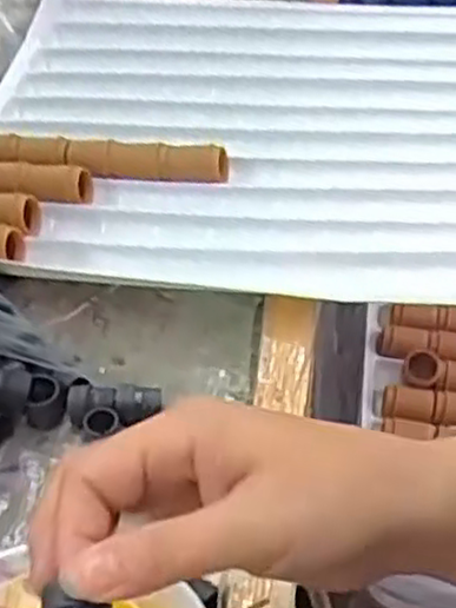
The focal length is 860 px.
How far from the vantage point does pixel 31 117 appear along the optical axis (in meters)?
0.647

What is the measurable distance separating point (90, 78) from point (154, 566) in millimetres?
491

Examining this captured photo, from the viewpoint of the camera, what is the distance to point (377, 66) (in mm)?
631

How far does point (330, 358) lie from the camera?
2.174 feet

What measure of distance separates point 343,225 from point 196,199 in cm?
9.7

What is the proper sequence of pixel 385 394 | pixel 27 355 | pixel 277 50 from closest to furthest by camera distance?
pixel 27 355 → pixel 385 394 → pixel 277 50

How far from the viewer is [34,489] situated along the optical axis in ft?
1.410

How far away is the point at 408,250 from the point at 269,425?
0.240m

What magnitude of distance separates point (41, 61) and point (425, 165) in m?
0.314

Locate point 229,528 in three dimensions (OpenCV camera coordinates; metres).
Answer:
(0.000, 0.066, 0.248)

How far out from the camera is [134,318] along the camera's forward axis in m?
0.518

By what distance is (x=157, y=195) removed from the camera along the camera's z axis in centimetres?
55.6

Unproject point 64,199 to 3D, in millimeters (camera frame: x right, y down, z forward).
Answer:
(-100, -63, 558)

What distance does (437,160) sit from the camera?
0.548 metres

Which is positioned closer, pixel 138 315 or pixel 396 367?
pixel 138 315

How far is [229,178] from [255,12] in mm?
188

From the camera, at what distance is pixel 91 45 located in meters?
0.698

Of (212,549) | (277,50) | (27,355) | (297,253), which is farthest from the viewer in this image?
(277,50)

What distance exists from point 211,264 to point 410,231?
11.7cm

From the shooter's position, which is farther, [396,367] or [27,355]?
[396,367]

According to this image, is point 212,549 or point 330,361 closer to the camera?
point 212,549

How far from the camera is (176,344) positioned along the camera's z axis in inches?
19.67

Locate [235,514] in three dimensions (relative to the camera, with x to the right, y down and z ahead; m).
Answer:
(0.002, 0.062, 0.248)
